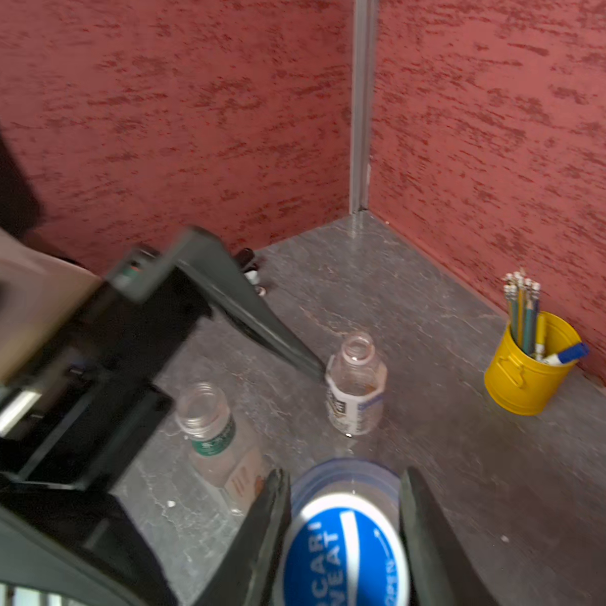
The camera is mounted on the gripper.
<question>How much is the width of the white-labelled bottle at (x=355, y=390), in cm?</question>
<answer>roughly 5.9 centimetres</answer>
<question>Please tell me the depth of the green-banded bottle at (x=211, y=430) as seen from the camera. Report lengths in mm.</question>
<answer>roughly 287 millimetres</answer>
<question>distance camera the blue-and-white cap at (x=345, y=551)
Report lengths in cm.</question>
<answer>roughly 7.9 centimetres</answer>
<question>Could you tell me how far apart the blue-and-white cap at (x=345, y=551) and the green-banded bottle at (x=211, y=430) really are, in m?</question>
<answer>roughly 0.242 metres</answer>
